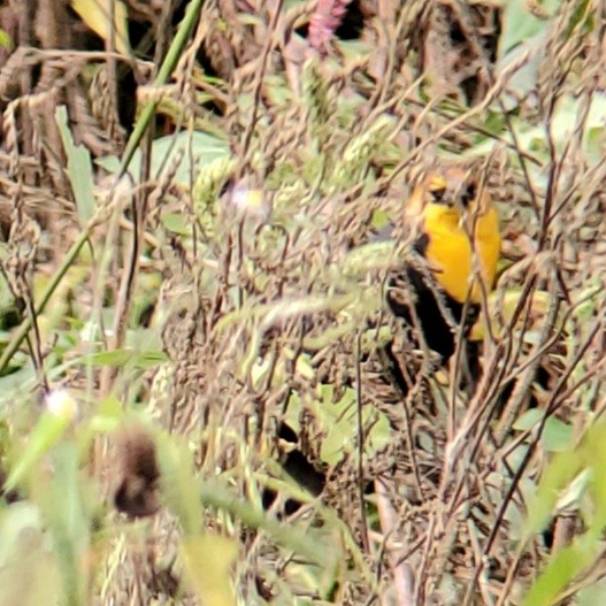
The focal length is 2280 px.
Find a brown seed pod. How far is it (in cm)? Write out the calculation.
Pixel: (138, 473)
Opposite edges: (136, 426), (139, 516)
Apparent size = √((139 - 136)² + (516 - 426)²) = 90 px
Physical size ≈ 4.3 cm
Distance = focal length × physical size / apparent size = 2280 × 4.3 / 90 = 108.9 cm
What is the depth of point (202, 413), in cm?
127.7
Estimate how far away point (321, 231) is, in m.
1.311
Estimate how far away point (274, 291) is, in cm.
130.6
